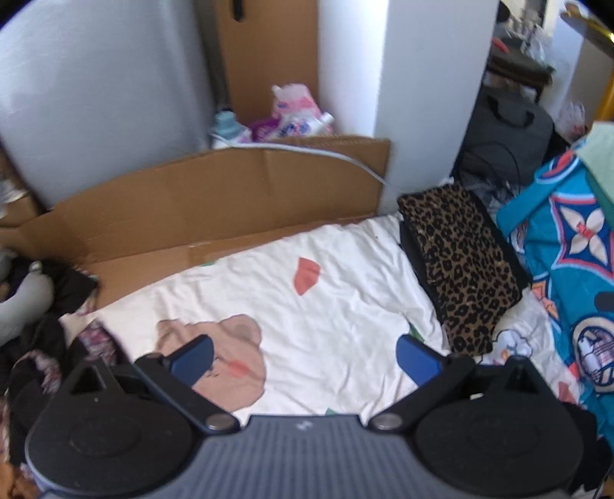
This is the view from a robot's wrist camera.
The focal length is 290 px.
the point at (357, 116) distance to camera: 535 mm
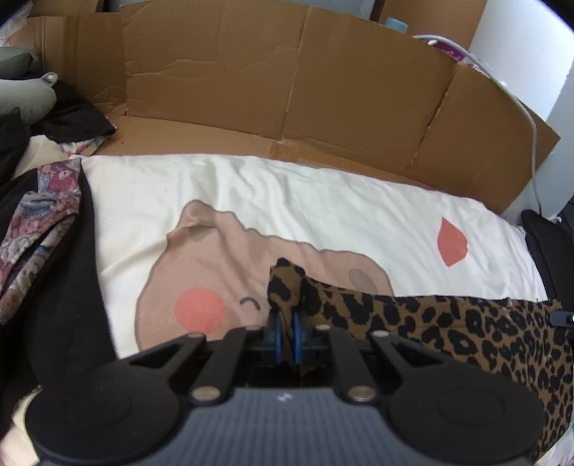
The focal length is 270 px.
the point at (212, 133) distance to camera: 362 mm
